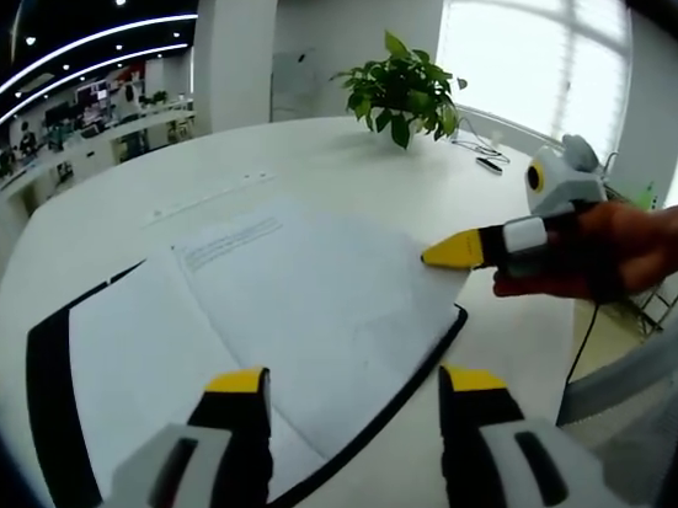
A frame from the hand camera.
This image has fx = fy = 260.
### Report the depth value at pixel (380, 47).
About 1.955 metres

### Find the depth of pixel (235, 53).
About 1.902 metres

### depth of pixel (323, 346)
About 0.201 metres

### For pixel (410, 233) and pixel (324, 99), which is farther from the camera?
Pixel (324, 99)

